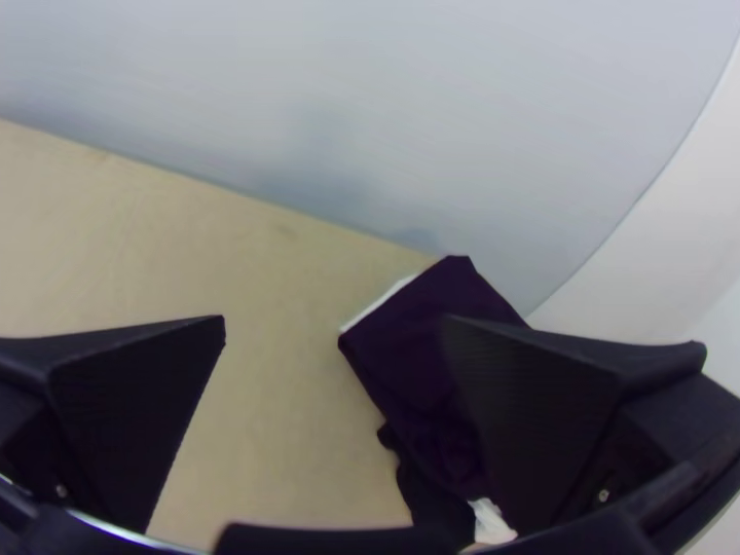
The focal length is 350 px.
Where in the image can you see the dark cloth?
(403,338)

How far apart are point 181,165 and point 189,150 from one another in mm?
34

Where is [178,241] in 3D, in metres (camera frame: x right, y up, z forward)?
(-0.217, 0.037, 0.359)

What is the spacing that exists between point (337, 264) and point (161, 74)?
357 millimetres

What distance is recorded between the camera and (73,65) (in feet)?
1.02

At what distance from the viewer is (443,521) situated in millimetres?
280

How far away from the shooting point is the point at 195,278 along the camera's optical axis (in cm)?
34.3

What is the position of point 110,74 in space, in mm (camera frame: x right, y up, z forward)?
(-370, 283, 340)

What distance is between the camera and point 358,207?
54.4 centimetres

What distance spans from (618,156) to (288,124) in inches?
21.16

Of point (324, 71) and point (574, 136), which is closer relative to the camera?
point (324, 71)

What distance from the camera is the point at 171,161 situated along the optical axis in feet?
1.51

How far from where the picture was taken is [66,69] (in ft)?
1.02

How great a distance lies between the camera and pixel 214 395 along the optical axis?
0.924ft

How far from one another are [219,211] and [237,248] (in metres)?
0.06

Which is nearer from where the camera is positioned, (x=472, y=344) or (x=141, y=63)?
(x=472, y=344)

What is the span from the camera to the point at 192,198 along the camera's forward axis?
0.40 m

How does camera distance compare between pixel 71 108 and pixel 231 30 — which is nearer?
pixel 231 30
